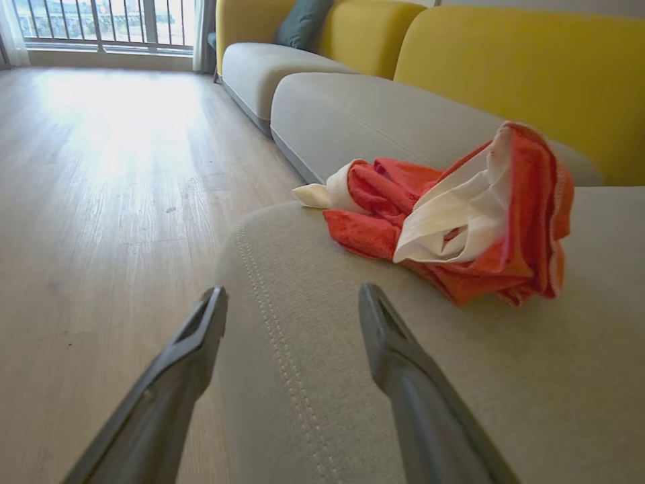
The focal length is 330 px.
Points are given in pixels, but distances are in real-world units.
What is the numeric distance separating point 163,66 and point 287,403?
365.4 cm

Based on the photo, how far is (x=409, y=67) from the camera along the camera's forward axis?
4.868 ft

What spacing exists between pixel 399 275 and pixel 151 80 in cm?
297.9

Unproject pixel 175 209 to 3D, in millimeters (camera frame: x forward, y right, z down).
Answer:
(1022, -471, -104)

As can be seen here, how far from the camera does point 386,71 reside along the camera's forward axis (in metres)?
1.65

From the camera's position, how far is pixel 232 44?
240.4 centimetres

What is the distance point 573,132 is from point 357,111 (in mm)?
584

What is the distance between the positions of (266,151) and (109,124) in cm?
85.3

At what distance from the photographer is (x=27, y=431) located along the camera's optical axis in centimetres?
45.0

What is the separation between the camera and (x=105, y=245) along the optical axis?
32.71 inches

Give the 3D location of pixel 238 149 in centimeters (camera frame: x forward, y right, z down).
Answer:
(151.6, -38.9, -42.9)

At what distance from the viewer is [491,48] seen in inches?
45.37

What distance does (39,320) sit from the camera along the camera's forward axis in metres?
0.61

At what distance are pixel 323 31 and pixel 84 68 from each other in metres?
2.16

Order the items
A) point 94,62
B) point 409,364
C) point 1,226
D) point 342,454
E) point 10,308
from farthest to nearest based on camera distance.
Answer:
point 94,62, point 1,226, point 10,308, point 342,454, point 409,364

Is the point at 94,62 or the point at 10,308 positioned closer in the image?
the point at 10,308

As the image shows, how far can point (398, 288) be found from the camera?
29.0 cm

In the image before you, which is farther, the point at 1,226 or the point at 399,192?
the point at 1,226

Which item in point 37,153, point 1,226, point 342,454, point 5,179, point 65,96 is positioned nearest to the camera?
point 342,454

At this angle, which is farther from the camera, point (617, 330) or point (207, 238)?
point (207, 238)

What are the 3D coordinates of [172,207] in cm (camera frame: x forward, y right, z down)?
(102.6, -48.2, -11.1)

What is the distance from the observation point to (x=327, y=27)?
2049 millimetres

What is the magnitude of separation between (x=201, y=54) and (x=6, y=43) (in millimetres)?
1562
